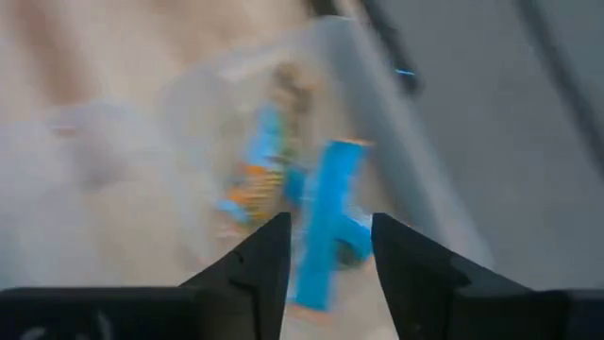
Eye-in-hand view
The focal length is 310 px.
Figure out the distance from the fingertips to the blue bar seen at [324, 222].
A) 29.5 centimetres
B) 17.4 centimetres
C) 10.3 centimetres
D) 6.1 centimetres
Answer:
C) 10.3 centimetres
